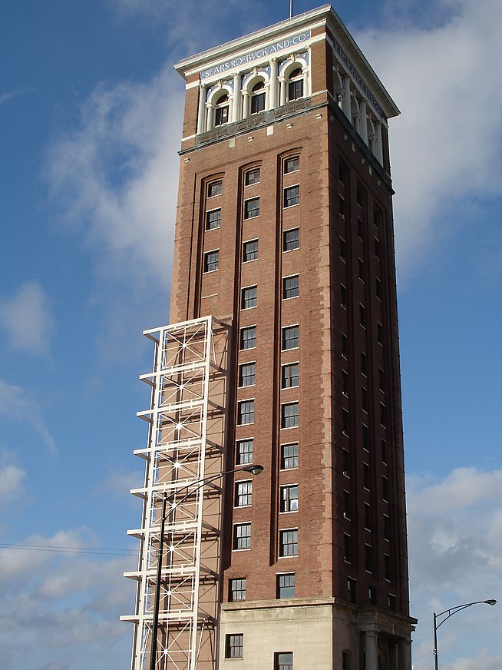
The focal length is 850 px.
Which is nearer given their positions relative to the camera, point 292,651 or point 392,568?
point 292,651

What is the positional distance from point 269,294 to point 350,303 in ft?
22.4

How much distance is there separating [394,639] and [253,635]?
35.5 ft

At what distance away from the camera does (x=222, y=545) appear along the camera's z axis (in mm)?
58012

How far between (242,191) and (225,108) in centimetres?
1139

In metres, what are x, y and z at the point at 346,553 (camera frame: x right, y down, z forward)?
(6.48, 14.81, 57.32)

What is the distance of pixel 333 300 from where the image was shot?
6251cm

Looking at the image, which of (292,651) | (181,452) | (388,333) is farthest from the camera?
(388,333)

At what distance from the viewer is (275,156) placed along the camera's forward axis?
70492 millimetres

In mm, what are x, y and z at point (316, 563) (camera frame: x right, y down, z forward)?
(4204, 14632, 54161)

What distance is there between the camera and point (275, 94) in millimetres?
74481

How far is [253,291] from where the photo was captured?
66.2 m

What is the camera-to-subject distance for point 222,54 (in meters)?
79.8

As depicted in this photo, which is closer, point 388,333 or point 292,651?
point 292,651

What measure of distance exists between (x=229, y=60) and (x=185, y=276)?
2288 cm

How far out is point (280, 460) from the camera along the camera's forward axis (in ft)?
193

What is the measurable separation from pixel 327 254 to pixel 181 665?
30.6m

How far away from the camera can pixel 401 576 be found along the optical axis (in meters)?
65.3

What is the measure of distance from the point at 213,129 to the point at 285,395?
27.5 meters

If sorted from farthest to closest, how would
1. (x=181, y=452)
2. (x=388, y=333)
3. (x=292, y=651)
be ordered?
(x=388, y=333) > (x=181, y=452) > (x=292, y=651)

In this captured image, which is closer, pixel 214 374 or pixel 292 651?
pixel 292 651

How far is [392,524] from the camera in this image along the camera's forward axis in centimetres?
6575

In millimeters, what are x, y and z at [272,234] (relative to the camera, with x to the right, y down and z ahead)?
(1714, -7835, 66924)
